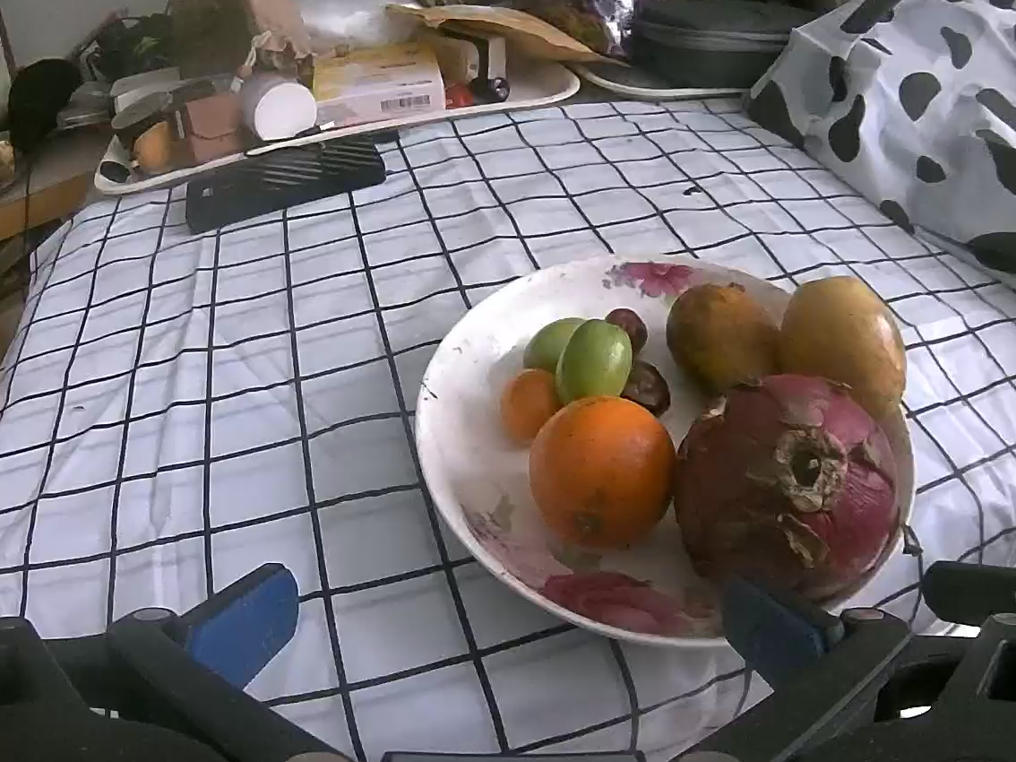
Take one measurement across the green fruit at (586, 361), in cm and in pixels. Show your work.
Physical size ≈ 2.8 cm
Opposite edges: (559, 361), (631, 361)
Size in pixels = 631 − 559 = 72 px
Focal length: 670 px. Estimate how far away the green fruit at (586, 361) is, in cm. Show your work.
Depth = focal length × physical size ÷ size in pixels = 670 × 2.8 ÷ 72 = 26.1 cm
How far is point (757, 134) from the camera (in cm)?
50.2
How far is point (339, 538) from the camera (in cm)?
25.1
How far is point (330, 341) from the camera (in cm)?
33.1
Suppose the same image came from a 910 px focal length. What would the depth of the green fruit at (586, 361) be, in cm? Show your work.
Depth = focal length × physical size ÷ size in pixels = 910 × 2.8 ÷ 72 = 35.4 cm
